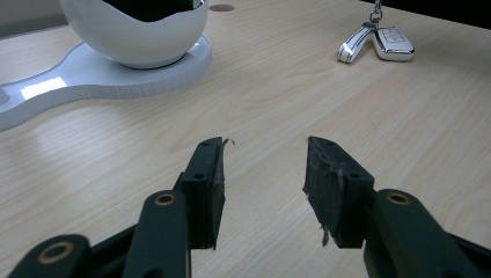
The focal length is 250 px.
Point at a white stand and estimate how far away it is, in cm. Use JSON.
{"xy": [86, 78], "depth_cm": 25.2}
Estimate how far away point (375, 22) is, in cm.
35.0
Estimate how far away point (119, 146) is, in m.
0.200
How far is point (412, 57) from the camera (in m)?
0.330
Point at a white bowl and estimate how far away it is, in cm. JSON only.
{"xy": [144, 44], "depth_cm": 23.0}
